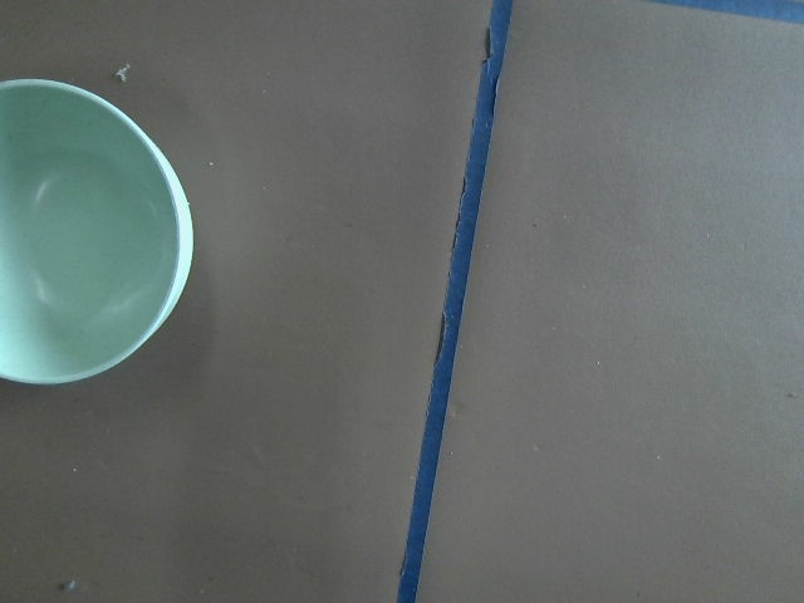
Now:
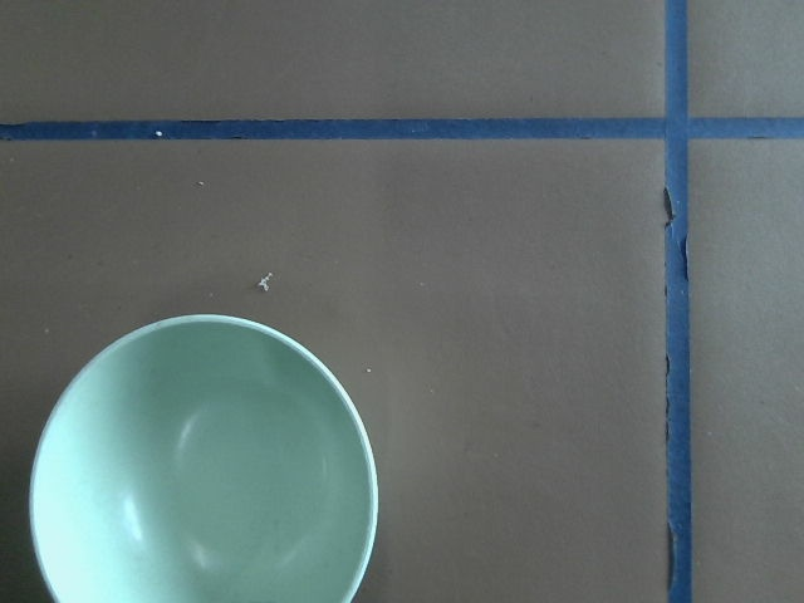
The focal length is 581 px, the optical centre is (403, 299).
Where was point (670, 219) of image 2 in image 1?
[487, 57]
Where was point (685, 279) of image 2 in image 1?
[491, 113]
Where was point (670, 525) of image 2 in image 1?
[444, 315]
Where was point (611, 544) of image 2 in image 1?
[396, 326]
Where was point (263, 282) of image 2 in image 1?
[120, 72]
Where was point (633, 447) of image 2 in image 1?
[425, 251]
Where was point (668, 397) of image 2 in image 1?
[460, 213]
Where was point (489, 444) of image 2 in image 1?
[308, 236]
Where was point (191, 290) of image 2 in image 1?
[55, 71]
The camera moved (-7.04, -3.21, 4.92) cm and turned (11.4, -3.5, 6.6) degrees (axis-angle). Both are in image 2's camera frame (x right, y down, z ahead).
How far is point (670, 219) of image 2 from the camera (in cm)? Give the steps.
Match in image 1: (487, 57)
Lens distortion: small
With the camera's turn undone = (487, 57) rotated by (-11.4, 3.5, -6.6) degrees = (497, 173)
Shift in x = 497 - 670 = -173 px
Pixels from centre = 497 - 403 = 94 px
Depth = (focal length * move right - pixels from centre * move ahead) / shift = (581 * (-7.04) - 94 * 4.92) / (-173) = (-4090.24 - 462.48) / (-173) = -4552.72 / (-173) = 26.3 cm
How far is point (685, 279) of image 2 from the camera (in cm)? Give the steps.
Match in image 1: (491, 113)
Lens distortion: small
With the camera's turn undone = (491, 113) rotated by (-11.4, 3.5, -6.6) degrees = (508, 222)
Shift in x = 508 - 685 = -177 px
Pixels from centre = 508 - 403 = 105 px
Depth = (focal length * move right - pixels from centre * move ahead) / shift = (581 * (-7.04) - 105 * 4.92) / (-177) = (-4090.24 - 516.6) / (-177) = -4606.84 / (-177) = 26.0 cm
